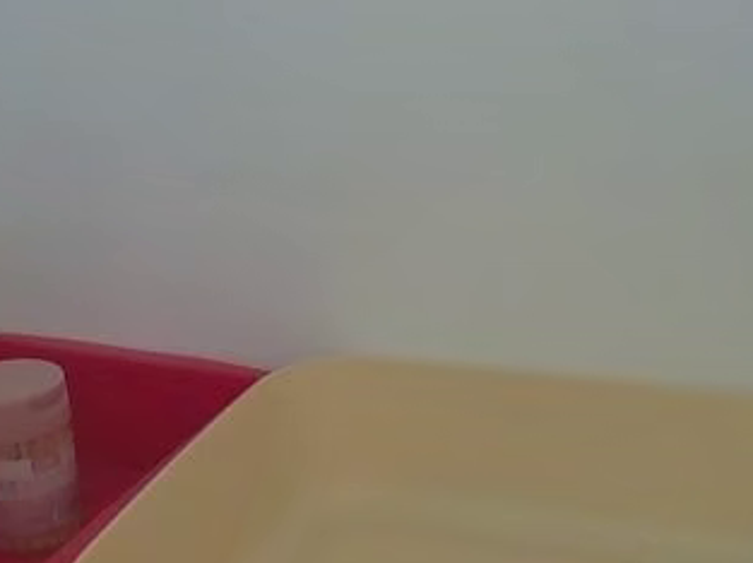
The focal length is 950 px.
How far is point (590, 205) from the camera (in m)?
0.413
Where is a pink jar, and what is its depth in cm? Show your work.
Location: (8, 405)
Endpoints: (3, 361), (37, 550)
Apparent size = sqrt((37 - 3)**2 + (550 - 361)**2) = 192 px
Actual size ~ 8.9 cm
Distance = focal length * actual size / apparent size = 950 * 8.9 / 192 = 44.0 cm
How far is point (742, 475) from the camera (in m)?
0.428
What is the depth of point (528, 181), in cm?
41.5
